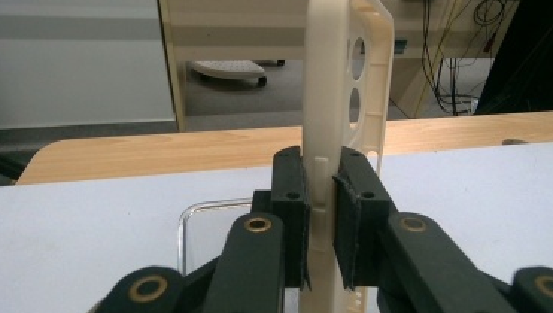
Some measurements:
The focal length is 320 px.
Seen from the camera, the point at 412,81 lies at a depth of 5.4 feet.
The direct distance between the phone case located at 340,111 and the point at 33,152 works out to 4.9 feet.
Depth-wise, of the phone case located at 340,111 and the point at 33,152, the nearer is the phone case located at 340,111.
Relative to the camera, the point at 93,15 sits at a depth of 3.6 feet.
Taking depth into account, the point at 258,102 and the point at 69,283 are 5.1 feet apart.
